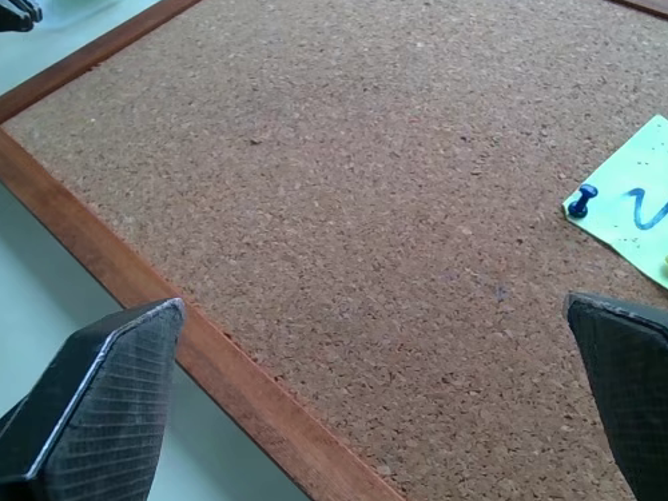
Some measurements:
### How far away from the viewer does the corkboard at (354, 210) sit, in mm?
213 millimeters

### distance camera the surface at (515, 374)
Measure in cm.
16.5 centimeters

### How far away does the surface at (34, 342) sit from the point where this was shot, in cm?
19.0 centimeters

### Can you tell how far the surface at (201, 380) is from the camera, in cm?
17.0 centimeters

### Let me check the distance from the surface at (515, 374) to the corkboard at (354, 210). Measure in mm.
88 millimeters

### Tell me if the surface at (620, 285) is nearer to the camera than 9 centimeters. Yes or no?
no

